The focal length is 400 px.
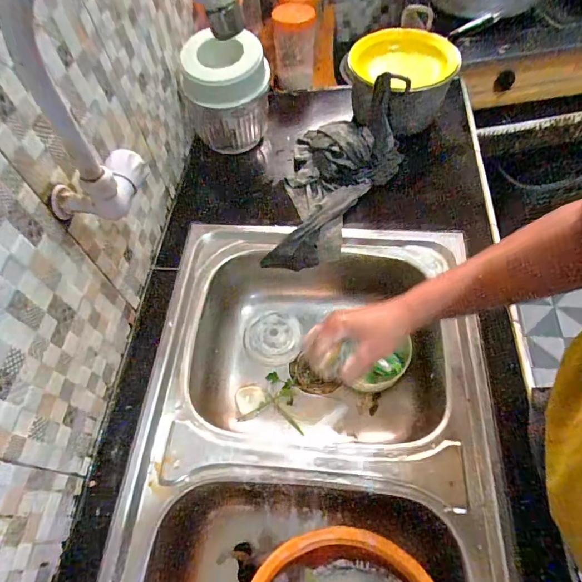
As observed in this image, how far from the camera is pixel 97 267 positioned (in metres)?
0.549

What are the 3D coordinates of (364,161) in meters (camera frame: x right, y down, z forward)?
(0.143, -0.254, 0.777)

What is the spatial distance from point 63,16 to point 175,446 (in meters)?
0.550

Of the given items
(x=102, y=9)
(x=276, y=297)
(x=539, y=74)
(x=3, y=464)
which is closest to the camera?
(x=3, y=464)

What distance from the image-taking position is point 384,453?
55.3 cm

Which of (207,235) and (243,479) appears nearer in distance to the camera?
(243,479)

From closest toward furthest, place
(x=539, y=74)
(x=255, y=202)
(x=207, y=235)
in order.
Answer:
(x=207, y=235) < (x=255, y=202) < (x=539, y=74)

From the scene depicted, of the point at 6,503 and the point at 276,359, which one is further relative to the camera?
the point at 276,359

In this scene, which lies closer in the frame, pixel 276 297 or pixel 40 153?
pixel 40 153

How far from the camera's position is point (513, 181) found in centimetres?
117.5

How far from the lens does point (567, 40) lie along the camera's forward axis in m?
1.021

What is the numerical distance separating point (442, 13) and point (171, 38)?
584mm

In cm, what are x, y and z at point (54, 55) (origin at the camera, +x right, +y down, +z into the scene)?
(-26.2, -26.1, 44.0)

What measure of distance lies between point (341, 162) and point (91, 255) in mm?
480

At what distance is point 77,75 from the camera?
484 millimetres

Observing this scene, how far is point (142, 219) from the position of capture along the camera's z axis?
667 mm

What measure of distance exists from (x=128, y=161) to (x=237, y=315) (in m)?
0.400

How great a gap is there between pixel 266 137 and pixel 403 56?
0.321m

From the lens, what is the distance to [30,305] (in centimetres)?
42.3

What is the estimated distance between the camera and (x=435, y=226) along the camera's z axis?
834mm

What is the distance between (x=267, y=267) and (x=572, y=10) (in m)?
1.009

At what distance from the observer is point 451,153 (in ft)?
2.743

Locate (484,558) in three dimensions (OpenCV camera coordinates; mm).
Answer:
(238, 330, 489)
